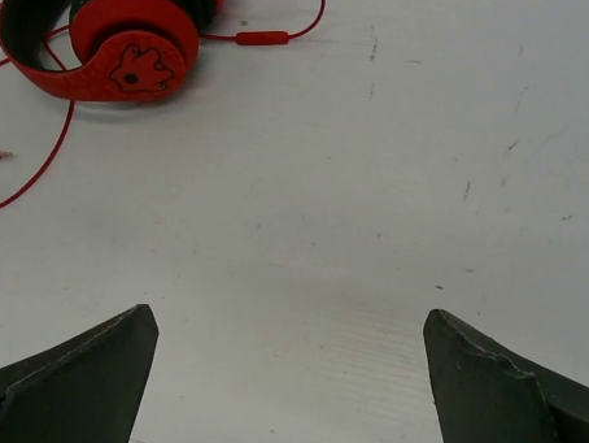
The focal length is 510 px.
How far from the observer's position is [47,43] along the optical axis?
462 millimetres

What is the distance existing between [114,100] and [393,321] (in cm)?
26.2

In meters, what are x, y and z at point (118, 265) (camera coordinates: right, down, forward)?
(-0.124, 0.032, 0.362)

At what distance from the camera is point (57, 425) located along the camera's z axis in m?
0.092

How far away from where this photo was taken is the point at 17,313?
0.363 metres

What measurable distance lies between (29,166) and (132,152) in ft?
0.292

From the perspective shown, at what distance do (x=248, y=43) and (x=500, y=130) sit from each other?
20.5cm

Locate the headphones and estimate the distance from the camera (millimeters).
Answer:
[122,37], 348 millimeters

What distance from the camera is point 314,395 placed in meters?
0.300

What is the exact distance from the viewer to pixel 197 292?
1.121ft

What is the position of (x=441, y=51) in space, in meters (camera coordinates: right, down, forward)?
(0.108, -0.124, 0.380)

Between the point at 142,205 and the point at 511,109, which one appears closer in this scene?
the point at 511,109

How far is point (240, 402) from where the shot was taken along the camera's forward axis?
0.307 metres

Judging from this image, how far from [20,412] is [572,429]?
84mm

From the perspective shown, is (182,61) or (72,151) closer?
(182,61)

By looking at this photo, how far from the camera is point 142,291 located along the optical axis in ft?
1.150

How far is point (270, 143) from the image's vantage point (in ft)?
1.236
